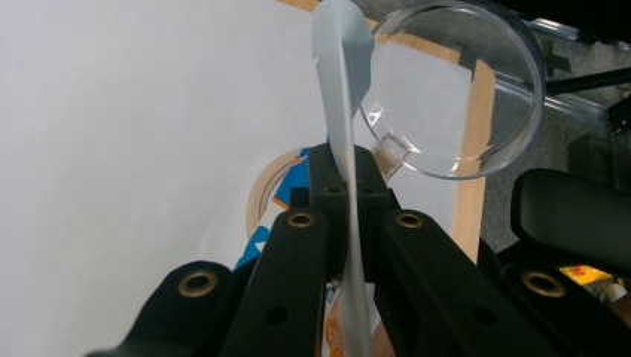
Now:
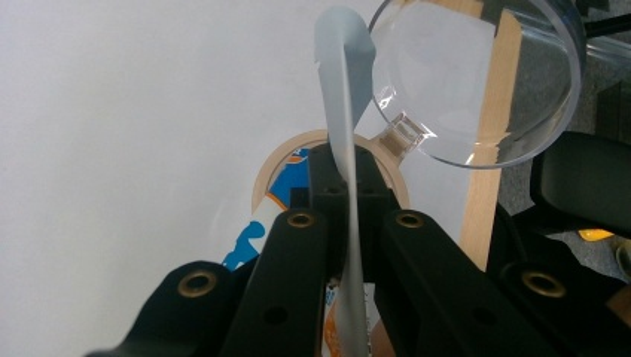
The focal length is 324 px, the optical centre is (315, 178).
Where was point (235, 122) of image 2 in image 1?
[231, 146]
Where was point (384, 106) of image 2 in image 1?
[373, 123]
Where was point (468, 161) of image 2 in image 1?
[452, 172]
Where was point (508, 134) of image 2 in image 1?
[489, 147]
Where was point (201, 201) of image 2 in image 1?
[192, 220]
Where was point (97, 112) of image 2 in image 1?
[96, 131]
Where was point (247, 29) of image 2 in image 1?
[246, 63]
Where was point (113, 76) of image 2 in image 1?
[116, 99]
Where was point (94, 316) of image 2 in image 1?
[70, 337]
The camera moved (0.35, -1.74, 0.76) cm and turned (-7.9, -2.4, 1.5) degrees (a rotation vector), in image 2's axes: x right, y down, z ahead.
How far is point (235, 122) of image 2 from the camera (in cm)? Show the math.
Match in image 1: (231, 146)
Lens distortion: small
Without the rotation = (231, 146) rotated by (7.9, 2.4, -1.5) degrees = (242, 103)
Shift in y = 103 - 122 = -19 px
Pixels from centre = 103 - 178 = -75 px
Depth = (focal length * move down - pixels from centre * move ahead) / shift = (324 * (-1.74) - (-75) * 0.76) / (-19) = (-563.76 - (-57)) / (-19) = -506.76 / (-19) = 26.7 cm
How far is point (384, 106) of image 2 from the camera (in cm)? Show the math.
Match in image 1: (373, 123)
Lens distortion: small
Without the rotation = (373, 123) rotated by (7.9, 2.4, -1.5) degrees = (387, 73)
Shift in y = 73 - 106 = -33 px
Pixels from centre = 73 - 178 = -105 px
Depth = (focal length * move down - pixels from centre * move ahead) / shift = (324 * (-1.74) - (-105) * 0.76) / (-33) = (-563.76 - (-79.8)) / (-33) = -483.96 / (-33) = 14.7 cm
